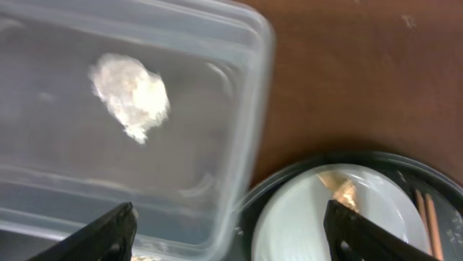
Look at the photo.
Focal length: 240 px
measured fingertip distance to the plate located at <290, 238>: 20.4 centimetres
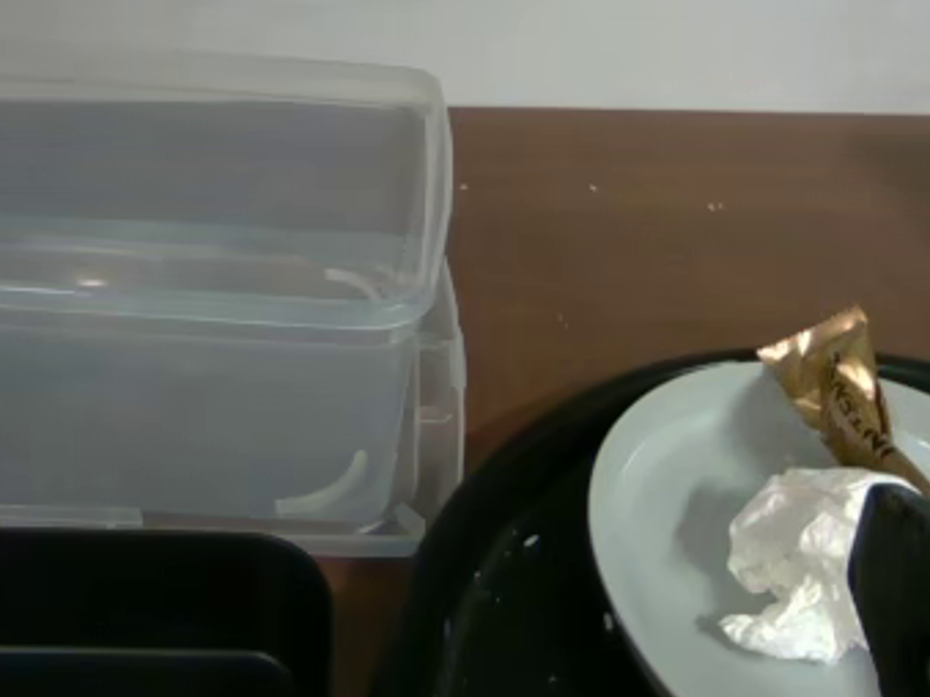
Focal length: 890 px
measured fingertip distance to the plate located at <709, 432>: 27.6 centimetres
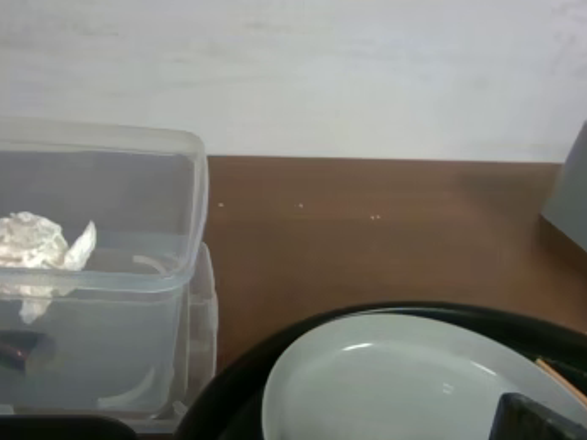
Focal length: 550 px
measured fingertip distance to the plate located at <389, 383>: 26.5 centimetres
